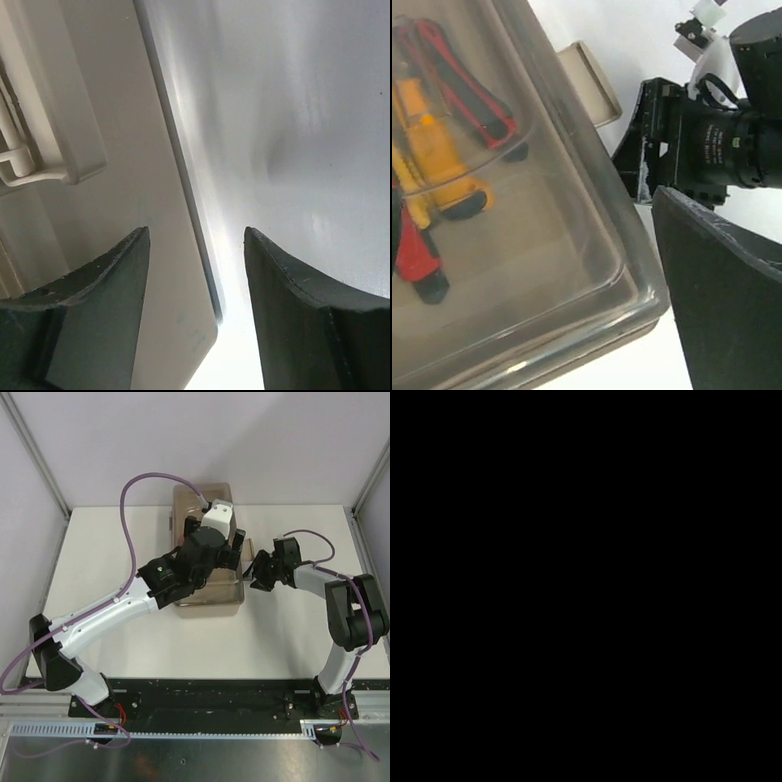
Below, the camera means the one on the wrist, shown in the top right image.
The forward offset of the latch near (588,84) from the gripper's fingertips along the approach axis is 29 centimeters.
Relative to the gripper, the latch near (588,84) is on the right.
